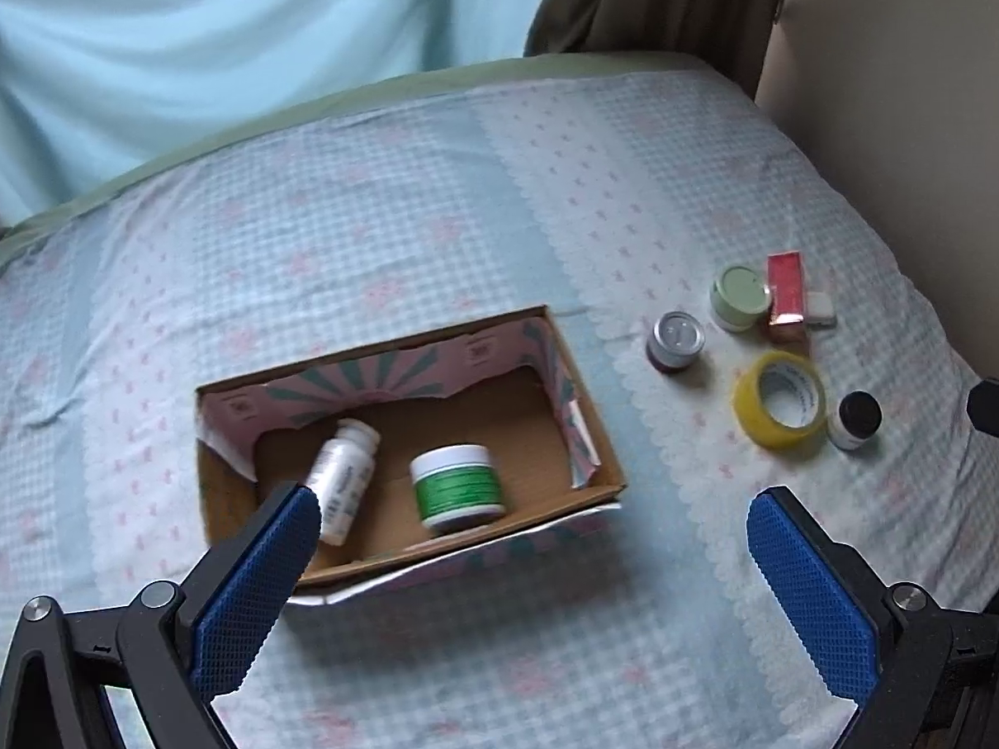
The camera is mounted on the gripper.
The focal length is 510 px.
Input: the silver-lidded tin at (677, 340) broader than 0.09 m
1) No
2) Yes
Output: 1)
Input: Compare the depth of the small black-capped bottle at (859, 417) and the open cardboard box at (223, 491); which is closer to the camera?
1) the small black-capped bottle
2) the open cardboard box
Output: 2)
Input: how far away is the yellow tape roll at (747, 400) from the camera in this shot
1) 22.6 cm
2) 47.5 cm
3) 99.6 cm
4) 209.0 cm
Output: 2)
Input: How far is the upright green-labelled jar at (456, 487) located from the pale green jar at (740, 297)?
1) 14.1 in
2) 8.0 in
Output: 1)
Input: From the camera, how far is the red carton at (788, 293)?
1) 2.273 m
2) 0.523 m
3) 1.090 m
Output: 2)
